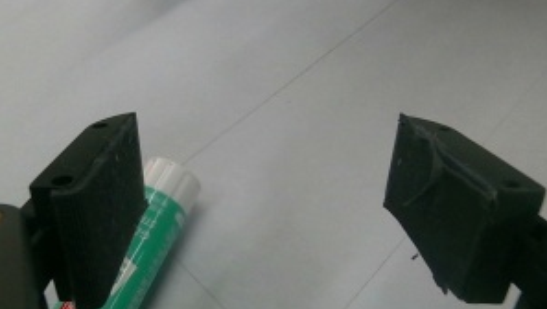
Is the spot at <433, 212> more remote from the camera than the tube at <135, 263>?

nope

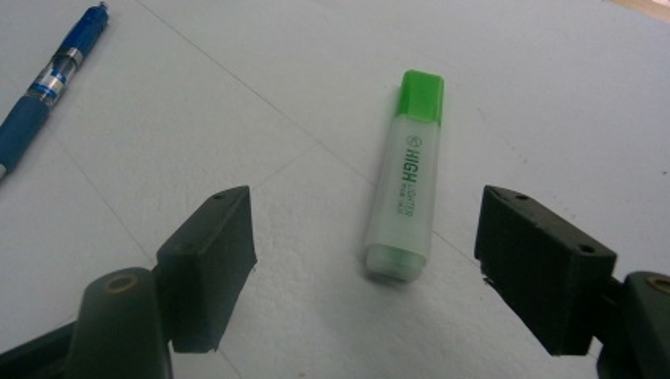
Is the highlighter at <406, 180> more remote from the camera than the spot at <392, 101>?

nope

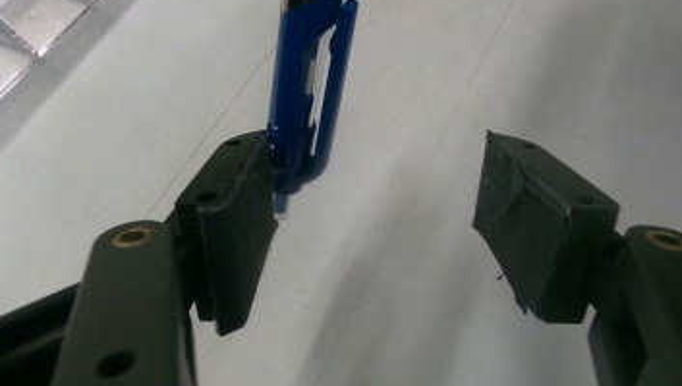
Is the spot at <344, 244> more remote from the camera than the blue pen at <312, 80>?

yep

